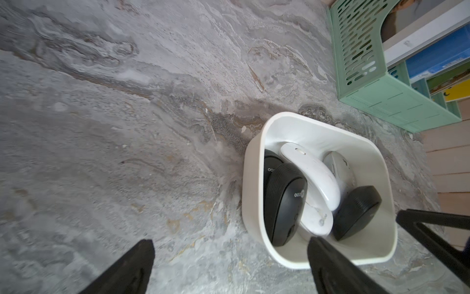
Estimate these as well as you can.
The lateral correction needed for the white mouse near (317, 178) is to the right.
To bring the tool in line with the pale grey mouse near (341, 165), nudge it right.
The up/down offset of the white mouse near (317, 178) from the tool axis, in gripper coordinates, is 41 millimeters down.
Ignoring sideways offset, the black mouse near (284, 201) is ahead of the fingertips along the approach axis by 74 millimeters.
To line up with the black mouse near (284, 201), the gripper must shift right.
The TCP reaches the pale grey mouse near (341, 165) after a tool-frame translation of 180 millimeters to the right, 54 millimeters down and 166 millimeters forward.
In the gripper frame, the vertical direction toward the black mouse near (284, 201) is down.
